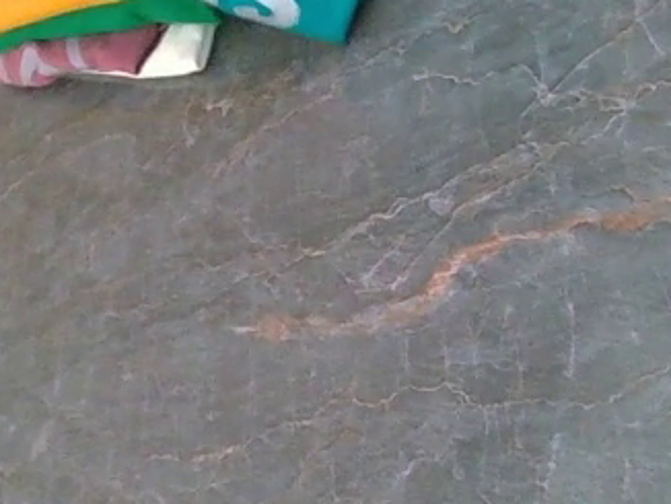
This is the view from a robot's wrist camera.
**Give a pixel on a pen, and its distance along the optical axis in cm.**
no pen in view

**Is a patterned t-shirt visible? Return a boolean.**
true

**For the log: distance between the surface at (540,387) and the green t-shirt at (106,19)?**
roughly 30.2 centimetres

